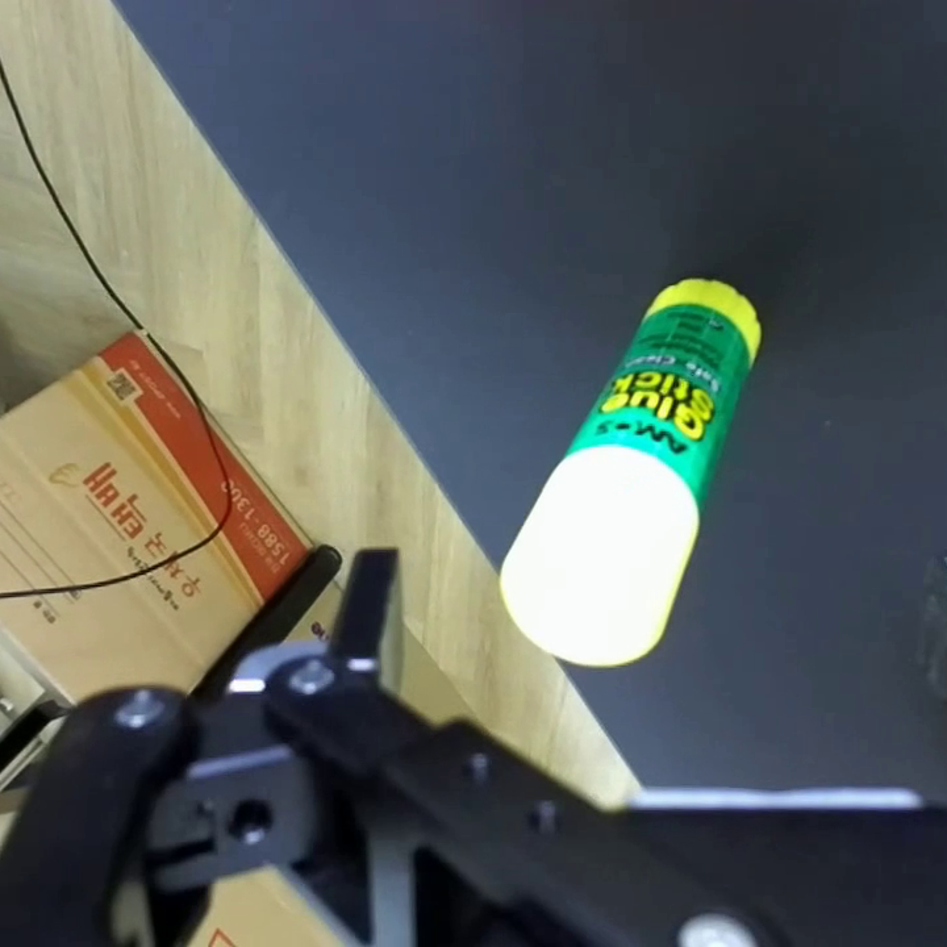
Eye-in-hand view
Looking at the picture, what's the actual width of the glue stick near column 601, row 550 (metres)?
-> 0.027 metres
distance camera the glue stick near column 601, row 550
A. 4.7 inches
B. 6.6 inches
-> B.
